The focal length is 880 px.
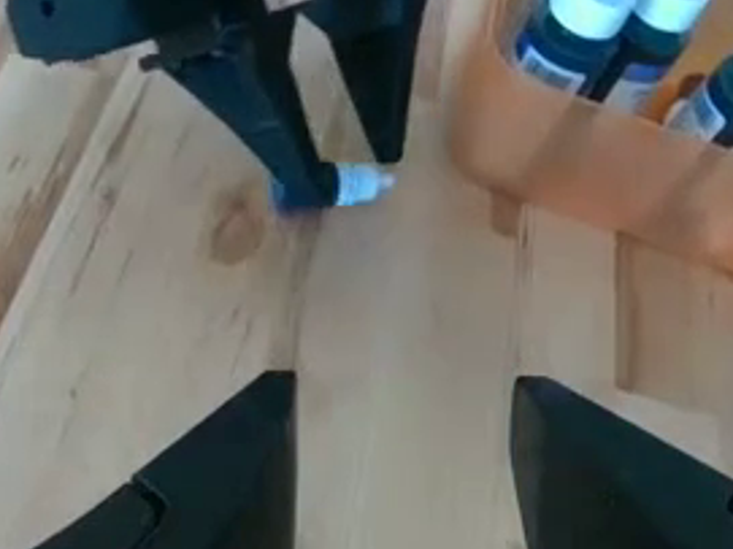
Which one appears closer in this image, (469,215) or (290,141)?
(290,141)

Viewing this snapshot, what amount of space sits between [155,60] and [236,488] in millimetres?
240

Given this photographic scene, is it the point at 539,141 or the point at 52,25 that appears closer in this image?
the point at 52,25

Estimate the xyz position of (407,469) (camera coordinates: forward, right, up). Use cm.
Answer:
(29.9, 1.3, -6.6)

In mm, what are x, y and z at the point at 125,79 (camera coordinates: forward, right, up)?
(358, -100, 80)

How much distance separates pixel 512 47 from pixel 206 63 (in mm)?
130

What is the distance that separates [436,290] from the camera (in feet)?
1.12

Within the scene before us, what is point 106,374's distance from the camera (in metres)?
0.29

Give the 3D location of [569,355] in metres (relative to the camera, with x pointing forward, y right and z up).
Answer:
(0.343, 0.078, -0.031)

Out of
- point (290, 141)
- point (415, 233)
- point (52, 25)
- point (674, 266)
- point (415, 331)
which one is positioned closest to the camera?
point (52, 25)

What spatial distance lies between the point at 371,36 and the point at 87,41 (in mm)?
121

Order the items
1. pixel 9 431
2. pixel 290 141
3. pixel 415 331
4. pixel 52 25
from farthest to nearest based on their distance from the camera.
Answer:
pixel 415 331
pixel 290 141
pixel 9 431
pixel 52 25

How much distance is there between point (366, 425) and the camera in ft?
1.00

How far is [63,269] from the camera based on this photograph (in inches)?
11.97

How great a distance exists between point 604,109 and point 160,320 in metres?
0.18

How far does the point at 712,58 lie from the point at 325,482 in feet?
0.94

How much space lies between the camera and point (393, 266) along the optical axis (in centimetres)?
34.3

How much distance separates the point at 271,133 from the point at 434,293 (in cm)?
9.1

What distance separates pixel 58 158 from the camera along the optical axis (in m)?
0.33

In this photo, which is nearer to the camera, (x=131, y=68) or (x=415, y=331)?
(x=415, y=331)

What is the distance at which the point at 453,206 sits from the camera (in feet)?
1.21

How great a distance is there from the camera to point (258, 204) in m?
0.34

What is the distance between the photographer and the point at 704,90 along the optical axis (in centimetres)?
34.3
